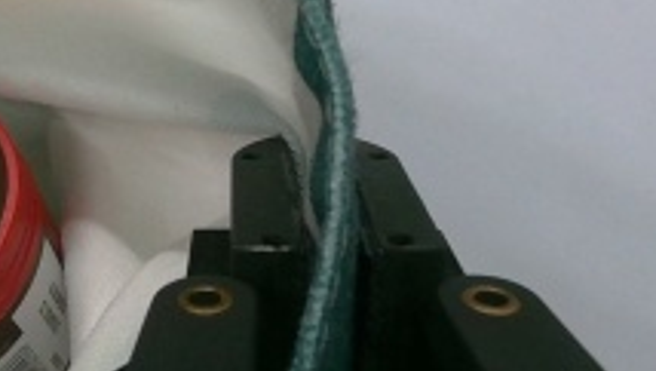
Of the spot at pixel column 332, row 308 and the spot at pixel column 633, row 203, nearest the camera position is the spot at pixel column 332, row 308.
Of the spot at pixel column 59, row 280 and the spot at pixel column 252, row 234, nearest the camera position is the spot at pixel column 252, row 234.
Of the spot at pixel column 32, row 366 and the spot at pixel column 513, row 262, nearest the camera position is the spot at pixel column 32, row 366.
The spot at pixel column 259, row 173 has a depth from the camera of 3.8 inches.
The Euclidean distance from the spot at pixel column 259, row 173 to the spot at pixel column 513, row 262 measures 5.5 inches.
